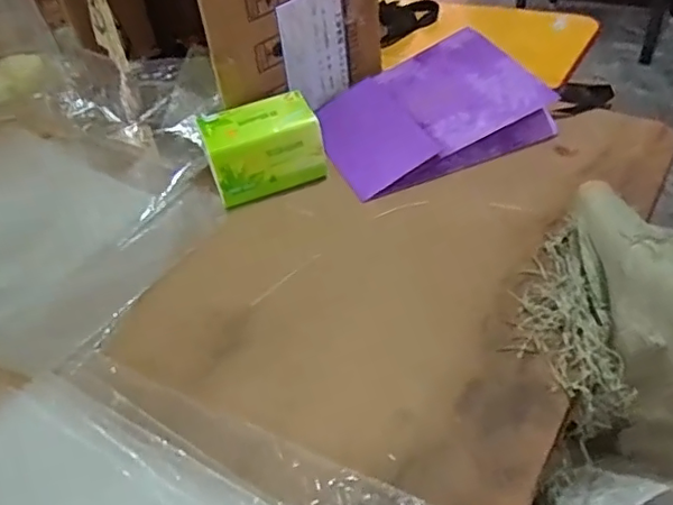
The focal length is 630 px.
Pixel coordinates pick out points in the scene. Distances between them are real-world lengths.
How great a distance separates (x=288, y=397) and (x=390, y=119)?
392mm

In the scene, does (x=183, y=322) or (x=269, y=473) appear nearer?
(x=269, y=473)

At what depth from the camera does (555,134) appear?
2.526ft

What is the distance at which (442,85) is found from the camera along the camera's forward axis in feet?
2.598

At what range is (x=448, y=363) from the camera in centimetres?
54.7

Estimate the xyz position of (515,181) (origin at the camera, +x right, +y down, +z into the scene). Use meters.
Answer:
(0.201, -0.080, 0.712)

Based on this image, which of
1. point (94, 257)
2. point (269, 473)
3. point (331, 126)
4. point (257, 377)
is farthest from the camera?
point (331, 126)

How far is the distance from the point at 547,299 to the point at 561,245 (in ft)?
0.245

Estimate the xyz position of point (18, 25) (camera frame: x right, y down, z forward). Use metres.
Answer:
(-0.643, -0.460, 1.282)

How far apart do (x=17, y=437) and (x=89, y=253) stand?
10.59 inches

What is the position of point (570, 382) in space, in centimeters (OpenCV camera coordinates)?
(19.5, 10.8, 52.9)

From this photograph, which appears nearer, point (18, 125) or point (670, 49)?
point (18, 125)

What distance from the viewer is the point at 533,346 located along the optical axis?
55.4cm

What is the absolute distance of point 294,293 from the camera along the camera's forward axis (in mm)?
624

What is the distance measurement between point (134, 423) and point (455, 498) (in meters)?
0.259

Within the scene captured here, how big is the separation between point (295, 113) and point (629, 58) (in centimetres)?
169.3

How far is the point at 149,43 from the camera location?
1.011 metres

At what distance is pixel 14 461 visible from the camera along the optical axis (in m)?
0.469

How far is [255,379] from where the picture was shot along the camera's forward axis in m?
0.559

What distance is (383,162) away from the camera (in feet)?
2.455

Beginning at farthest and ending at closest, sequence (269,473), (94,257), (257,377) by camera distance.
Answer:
(94,257), (257,377), (269,473)

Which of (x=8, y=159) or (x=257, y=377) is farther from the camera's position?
(x=8, y=159)

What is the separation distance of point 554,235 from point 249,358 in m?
0.327
